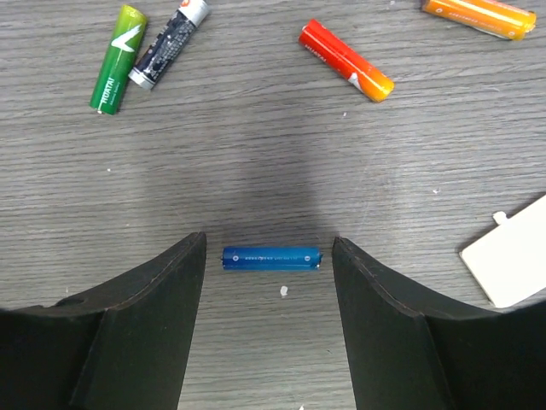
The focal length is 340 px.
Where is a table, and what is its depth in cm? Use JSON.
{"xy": [257, 137], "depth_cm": 14.5}
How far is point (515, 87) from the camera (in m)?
0.141
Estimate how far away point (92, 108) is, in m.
0.135
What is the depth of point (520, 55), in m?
0.139
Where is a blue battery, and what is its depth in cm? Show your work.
Location: (271, 257)
Opposite edges: (221, 258), (322, 258)
Span in the image = 322 − 221 = 101 px
Actual span ≈ 4.3 cm
Depth = focal length × actual span ÷ span in the image = 340 × 4.3 ÷ 101 = 14.5 cm
